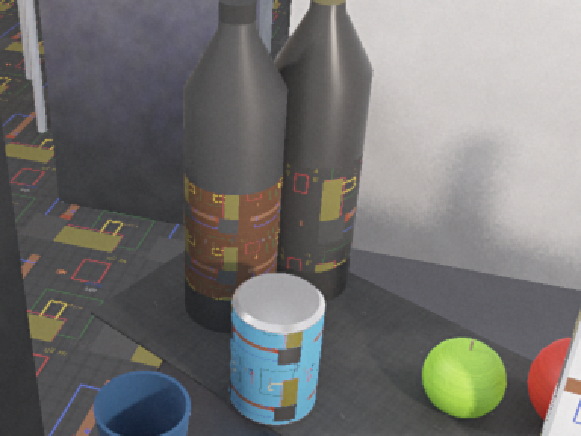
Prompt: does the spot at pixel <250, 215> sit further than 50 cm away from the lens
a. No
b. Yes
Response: b. Yes

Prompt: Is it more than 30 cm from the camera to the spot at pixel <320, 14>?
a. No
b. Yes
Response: b. Yes

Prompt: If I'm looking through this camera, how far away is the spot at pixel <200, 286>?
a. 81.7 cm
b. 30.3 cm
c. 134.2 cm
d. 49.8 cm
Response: a. 81.7 cm

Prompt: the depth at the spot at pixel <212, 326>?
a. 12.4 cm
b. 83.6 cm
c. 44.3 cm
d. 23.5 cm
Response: b. 83.6 cm

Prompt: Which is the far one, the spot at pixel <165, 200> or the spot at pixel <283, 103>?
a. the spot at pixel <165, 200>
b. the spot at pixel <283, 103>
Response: a. the spot at pixel <165, 200>

